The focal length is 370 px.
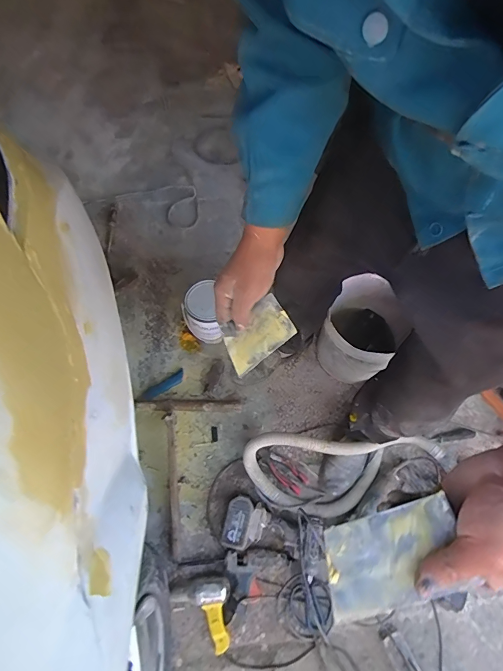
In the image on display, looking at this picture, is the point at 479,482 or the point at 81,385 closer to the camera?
the point at 479,482

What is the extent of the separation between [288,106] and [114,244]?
1131 millimetres

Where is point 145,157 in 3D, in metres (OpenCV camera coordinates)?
(-0.459, -0.774, 1.617)

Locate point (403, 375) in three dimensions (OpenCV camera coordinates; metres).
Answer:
(0.273, 0.072, 0.655)

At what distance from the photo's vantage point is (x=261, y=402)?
3.738ft

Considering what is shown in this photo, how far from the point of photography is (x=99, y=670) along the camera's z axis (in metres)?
0.379

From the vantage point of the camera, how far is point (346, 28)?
217mm

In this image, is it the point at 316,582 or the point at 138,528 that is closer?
the point at 138,528

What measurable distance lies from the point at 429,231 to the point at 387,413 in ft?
1.222

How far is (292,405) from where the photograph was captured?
1137 millimetres

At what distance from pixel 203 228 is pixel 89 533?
120.2cm

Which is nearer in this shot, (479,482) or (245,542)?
(479,482)

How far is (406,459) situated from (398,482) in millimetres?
70

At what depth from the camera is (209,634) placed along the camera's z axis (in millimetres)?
866

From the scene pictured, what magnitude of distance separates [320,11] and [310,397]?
1015 mm

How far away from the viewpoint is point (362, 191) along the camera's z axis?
556mm

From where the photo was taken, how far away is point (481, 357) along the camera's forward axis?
0.498 metres

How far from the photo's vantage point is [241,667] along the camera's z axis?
868 mm

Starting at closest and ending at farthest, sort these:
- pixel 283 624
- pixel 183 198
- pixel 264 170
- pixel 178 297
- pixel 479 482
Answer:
pixel 479 482 → pixel 264 170 → pixel 283 624 → pixel 178 297 → pixel 183 198

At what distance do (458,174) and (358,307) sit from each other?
0.844 m

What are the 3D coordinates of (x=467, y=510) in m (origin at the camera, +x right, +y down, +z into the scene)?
(0.184, 0.148, 0.309)

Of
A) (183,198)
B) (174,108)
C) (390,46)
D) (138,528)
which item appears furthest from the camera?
(174,108)

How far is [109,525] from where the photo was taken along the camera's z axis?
0.480 metres
